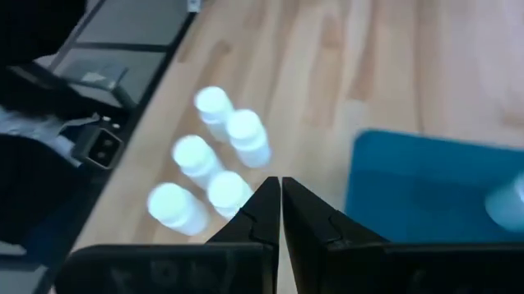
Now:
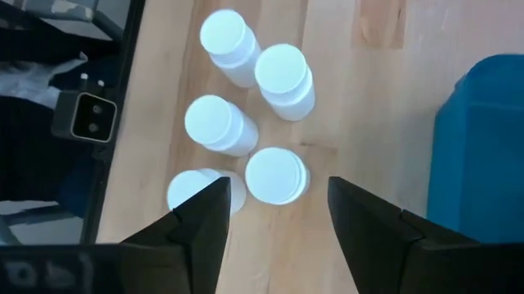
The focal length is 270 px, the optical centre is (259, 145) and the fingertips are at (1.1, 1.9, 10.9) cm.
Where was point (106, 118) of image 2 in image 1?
[112, 150]
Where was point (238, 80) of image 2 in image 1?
[216, 133]
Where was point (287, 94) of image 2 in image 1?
[246, 140]
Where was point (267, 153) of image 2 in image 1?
[226, 175]
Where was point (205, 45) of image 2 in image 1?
[197, 105]
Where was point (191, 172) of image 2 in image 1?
[171, 185]
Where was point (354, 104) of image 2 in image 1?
[297, 162]
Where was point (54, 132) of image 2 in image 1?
[73, 153]
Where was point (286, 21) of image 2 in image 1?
[257, 103]
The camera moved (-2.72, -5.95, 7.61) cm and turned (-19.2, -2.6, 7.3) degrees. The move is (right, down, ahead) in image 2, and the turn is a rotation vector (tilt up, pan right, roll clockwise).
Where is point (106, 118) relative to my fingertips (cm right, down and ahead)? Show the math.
Same point in image 1: (112, 150)
Lens distortion: small
With the camera's turn undone = (112, 150) rotated by (19.2, 2.6, -7.3) degrees = (118, 77)
Disparity in y = 77 - 118 = -41 px
Pixels from centre = 77 - 145 = -68 px
Depth = (focal length · move down - pixels from centre · move ahead) / disparity = (270 · (-5.95) - (-68) · 7.61) / (-41) = (-1606.5 - (-517.48)) / (-41) = -1089.02 / (-41) = 26.6 cm
Right of the camera ≈ -15.3 cm
Down from the camera ≈ -2.7 cm
Offset = (right, down, depth) - fingertips = (-15.3, -2.7, 26.6) - (1.1, 1.9, 10.9) = (-16.4, -4.6, 15.7) cm
Between the fingers? no
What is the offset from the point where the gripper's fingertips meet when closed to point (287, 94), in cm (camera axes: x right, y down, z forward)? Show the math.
Same point in image 1: (246, 140)
Lens distortion: small
With the camera's turn undone = (246, 140) rotated by (19.2, 2.6, -7.3) degrees = (251, 47)
Disparity in y = 47 - 94 = -47 px
Pixels from centre = 47 - 145 = -98 px
Depth = (focal length · move down - pixels from centre · move ahead) / disparity = (270 · (-5.95) - (-98) · 7.61) / (-47) = (-1606.5 - (-745.78)) / (-47) = -860.72 / (-47) = 18.3 cm
Right of the camera = (x - centre x) · depth / focal length = (287 - 259) · 18.3 / 270 = 1.9 cm
Down from the camera = (y - centre y) · depth / focal length = (94 - 145) · 18.3 / 270 = -3.5 cm
Offset = (right, down, depth) - fingertips = (1.9, -3.5, 18.3) - (1.1, 1.9, 10.9) = (0.8, -5.4, 7.4) cm
Between the fingers? no
